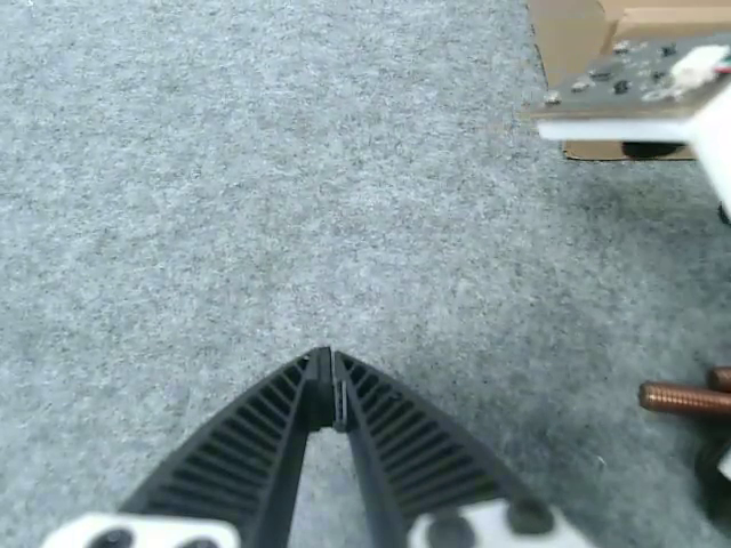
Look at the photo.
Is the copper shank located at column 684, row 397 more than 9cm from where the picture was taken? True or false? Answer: True
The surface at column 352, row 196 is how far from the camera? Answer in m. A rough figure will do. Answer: 0.16m
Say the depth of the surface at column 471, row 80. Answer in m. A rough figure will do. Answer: 0.17m
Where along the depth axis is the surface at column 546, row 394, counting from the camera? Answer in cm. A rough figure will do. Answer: 14cm
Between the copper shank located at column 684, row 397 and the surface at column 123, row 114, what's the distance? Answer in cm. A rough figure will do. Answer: 18cm
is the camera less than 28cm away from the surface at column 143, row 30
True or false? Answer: True
